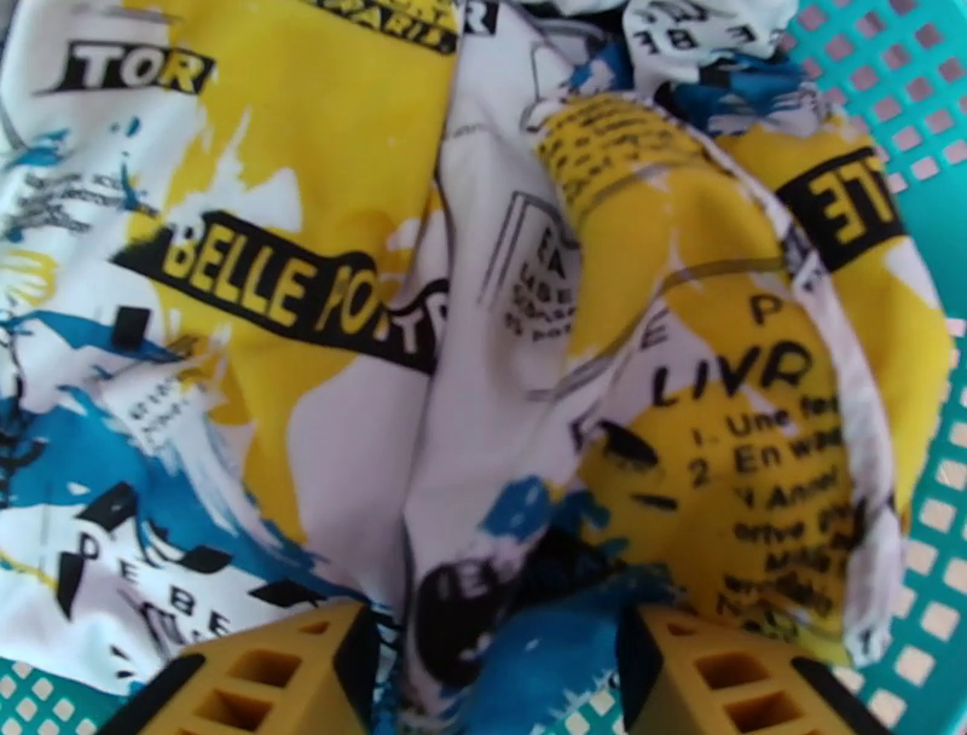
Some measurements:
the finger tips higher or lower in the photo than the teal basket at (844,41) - Lower
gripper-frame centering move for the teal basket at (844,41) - Right: 8.7 centimeters, then up: 12.3 centimeters
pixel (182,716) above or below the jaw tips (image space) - Below
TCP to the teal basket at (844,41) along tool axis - 4.9 centimeters
